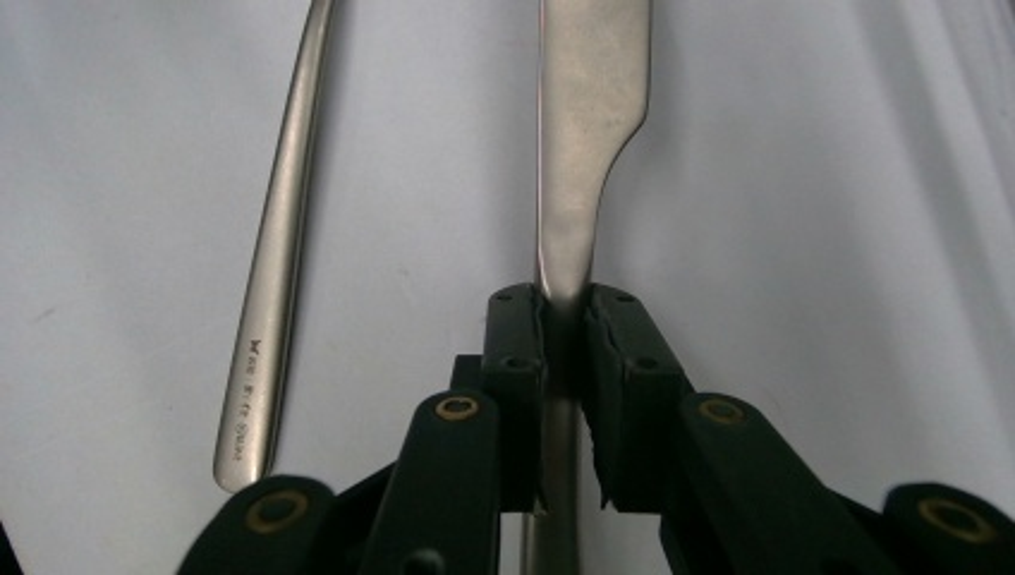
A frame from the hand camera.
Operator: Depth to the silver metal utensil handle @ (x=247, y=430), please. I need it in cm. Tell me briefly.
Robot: 12.1 centimetres or so.
